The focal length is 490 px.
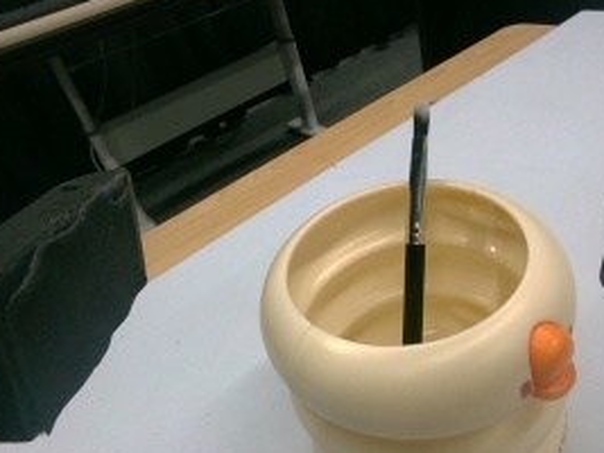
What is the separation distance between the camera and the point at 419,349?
0.128m

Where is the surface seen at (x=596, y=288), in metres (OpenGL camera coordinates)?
(0.152, -0.032, -0.244)

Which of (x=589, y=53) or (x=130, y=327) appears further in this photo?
(x=589, y=53)

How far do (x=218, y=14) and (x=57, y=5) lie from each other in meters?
0.603

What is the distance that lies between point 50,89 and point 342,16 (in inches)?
57.98

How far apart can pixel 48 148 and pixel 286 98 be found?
45.53 inches

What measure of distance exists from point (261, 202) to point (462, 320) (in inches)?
9.86

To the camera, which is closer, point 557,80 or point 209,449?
point 209,449

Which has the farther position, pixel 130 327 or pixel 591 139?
pixel 591 139

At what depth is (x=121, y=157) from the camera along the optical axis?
1653 mm

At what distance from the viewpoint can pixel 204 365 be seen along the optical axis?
0.277 meters

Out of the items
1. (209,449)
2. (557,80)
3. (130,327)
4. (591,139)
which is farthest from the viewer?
(557,80)

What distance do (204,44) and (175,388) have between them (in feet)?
5.357

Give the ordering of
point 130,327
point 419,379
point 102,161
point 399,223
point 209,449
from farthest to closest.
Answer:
point 102,161, point 130,327, point 209,449, point 399,223, point 419,379

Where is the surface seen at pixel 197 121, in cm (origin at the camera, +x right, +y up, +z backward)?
(-37.1, 37.9, -178.3)

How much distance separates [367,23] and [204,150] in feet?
3.638

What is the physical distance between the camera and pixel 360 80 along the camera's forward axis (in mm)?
2316

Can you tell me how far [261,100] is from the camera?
7.148 ft

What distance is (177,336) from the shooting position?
30.3cm

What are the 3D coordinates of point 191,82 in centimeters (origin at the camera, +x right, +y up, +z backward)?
(-38.2, 50.0, -171.9)

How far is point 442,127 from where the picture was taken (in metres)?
0.424

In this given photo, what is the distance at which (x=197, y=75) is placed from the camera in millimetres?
1740

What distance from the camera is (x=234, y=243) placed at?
36.7 cm
